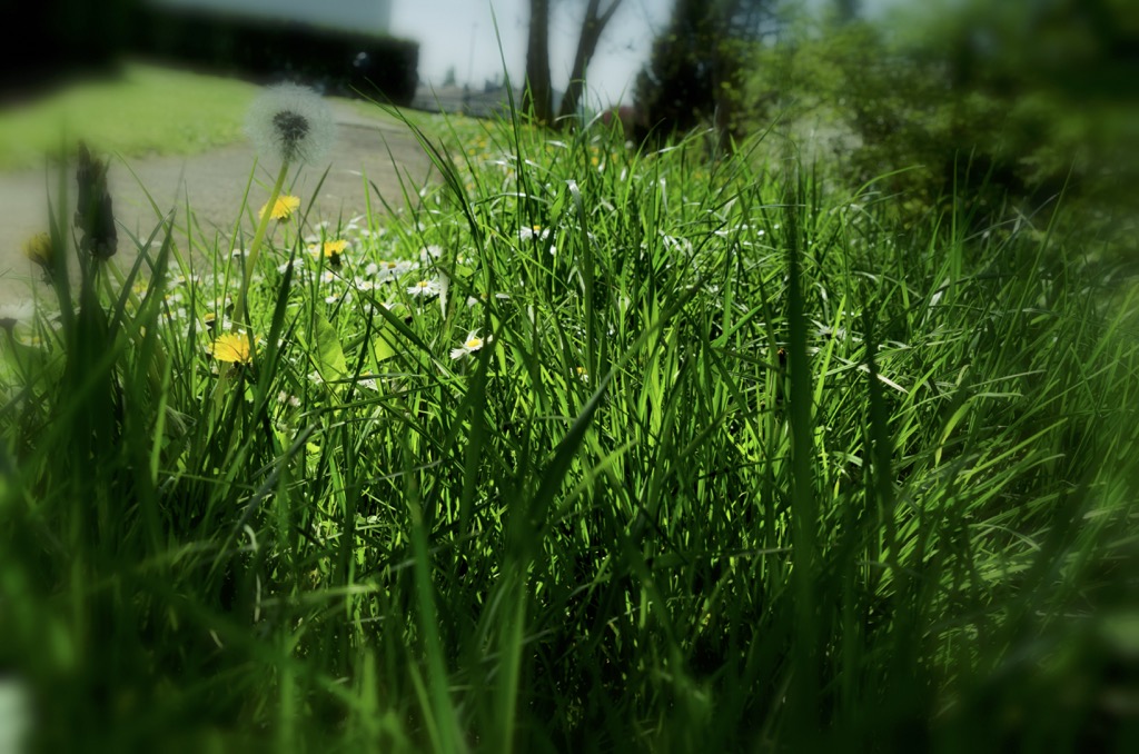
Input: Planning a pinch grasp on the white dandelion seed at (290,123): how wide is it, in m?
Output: Roughly 0.043 metres.
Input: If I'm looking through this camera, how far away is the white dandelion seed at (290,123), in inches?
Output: Somewhere near 26.4 inches.
